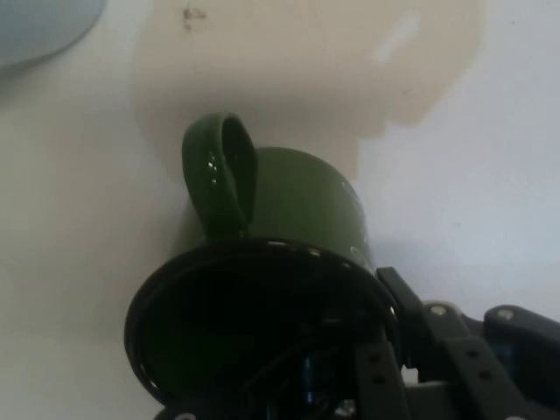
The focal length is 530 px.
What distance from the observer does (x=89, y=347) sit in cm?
30.2

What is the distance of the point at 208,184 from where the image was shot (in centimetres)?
13.8

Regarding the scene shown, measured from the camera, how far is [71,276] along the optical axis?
0.926 ft

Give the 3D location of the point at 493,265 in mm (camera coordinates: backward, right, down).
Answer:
(-253, 101, 27)

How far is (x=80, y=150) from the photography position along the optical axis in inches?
9.86

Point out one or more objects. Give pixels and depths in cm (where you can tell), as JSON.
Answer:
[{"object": "loop handle", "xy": [220, 174], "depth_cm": 13.9}, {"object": "green mug", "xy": [289, 227]}]

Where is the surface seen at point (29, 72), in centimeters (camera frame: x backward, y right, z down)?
(-23.7, -11.2, -6.1)

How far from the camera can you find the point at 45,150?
0.828 feet

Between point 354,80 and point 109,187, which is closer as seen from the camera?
point 354,80

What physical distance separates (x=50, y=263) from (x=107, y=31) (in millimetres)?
127

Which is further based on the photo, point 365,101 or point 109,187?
point 109,187

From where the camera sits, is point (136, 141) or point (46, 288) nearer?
point (136, 141)

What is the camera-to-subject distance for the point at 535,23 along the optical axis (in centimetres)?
20.6

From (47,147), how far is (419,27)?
0.575ft

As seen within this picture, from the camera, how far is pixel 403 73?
22.0cm

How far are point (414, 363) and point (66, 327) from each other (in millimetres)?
221

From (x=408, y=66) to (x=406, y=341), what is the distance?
0.398 feet

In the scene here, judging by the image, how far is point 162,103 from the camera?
0.236m
